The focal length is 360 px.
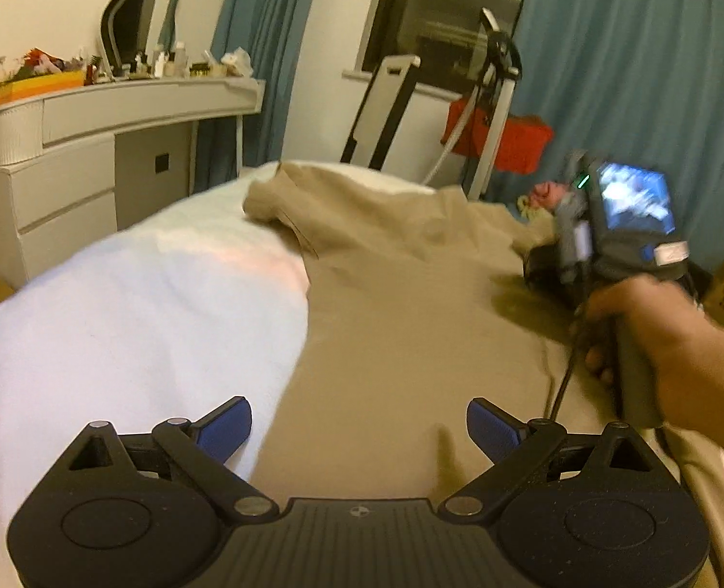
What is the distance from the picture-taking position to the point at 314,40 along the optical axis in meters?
1.42

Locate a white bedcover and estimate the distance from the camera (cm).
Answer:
(130, 307), 21.0 cm

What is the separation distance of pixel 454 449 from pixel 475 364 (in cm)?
7.1

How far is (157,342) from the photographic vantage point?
194 millimetres

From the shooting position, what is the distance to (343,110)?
5.155 feet

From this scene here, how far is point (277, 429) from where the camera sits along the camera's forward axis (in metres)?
0.16

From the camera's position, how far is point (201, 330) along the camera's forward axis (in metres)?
0.21

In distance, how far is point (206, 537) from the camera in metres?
0.05

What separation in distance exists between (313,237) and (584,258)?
0.665 feet

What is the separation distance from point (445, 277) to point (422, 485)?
19.3 centimetres

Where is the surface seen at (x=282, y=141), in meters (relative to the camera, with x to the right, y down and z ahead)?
(-0.398, -0.772, 1.676)

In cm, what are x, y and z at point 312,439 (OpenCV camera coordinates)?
(-2.4, 7.0, 16.2)

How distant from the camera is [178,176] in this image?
5.407 ft

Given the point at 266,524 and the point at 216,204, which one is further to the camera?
the point at 216,204

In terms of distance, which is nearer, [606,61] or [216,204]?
[216,204]

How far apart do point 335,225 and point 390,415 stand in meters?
0.18

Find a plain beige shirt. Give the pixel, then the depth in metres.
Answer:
[405, 288], 0.277 metres

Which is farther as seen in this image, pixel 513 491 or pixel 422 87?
pixel 422 87

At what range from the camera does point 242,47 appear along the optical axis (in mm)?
1394
